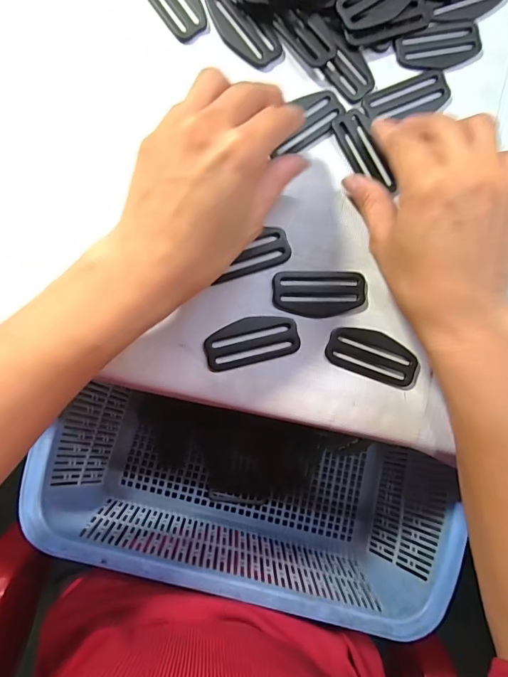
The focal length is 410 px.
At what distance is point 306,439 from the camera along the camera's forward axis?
0.448 metres

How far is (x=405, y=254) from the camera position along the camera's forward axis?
8.28 inches

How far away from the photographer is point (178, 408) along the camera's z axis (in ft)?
1.403

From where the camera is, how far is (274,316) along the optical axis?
0.264 metres

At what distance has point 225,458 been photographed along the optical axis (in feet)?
1.424

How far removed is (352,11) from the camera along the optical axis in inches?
10.43

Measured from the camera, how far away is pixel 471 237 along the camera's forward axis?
0.650 feet

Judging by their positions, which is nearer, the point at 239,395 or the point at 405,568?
the point at 239,395

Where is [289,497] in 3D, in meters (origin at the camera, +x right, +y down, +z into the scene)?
(0.037, 0.167, 0.435)

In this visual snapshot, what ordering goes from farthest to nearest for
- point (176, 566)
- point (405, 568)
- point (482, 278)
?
1. point (405, 568)
2. point (176, 566)
3. point (482, 278)

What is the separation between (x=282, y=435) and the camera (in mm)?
446

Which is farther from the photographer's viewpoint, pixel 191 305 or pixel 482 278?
pixel 191 305

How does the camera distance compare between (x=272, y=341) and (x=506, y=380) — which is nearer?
(x=506, y=380)

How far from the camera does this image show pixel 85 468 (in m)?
0.383

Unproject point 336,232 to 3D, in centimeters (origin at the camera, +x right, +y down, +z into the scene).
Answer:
(5.4, -6.9, 27.0)

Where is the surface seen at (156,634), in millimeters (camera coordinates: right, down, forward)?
(-64, 196, 273)

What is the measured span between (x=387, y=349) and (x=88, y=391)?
25.3 centimetres

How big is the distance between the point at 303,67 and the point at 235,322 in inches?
6.91

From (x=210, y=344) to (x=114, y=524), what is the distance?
21.3 cm

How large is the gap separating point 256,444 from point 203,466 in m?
0.060

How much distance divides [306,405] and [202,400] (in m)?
0.067

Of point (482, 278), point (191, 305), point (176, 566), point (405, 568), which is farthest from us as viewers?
point (405, 568)

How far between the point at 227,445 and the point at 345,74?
342mm
